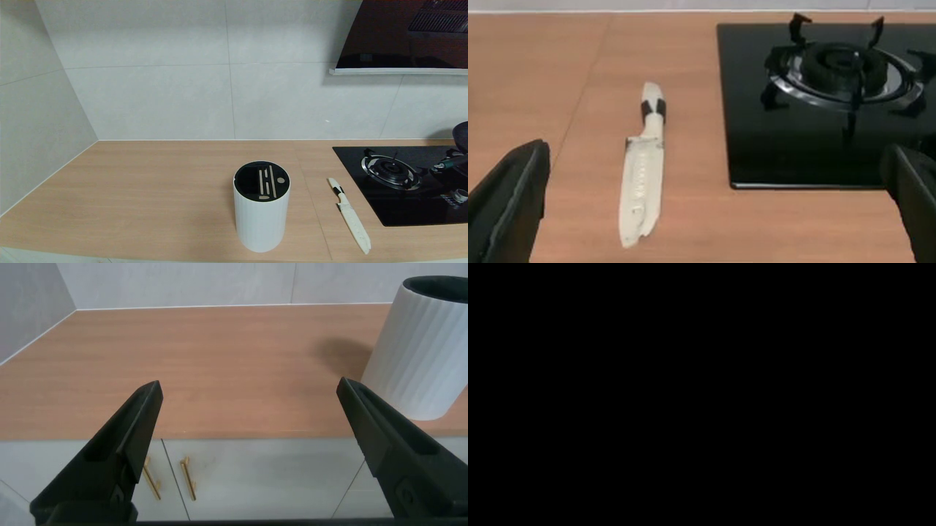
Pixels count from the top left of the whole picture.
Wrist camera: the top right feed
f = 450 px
Width of the knife seen at x=641, y=181 please.
1. 86mm
2. 39mm
=> 2.
Which is closer to where the photo was taken from, the burner seen at x=844, y=71 or the knife seen at x=641, y=181?
1. the burner
2. the knife
=> 2.
What's the spatial distance between the burner seen at x=844, y=71 and the knife seen at x=641, y=181?
1. 592mm
2. 328mm
3. 182mm
4. 1070mm
=> 2.
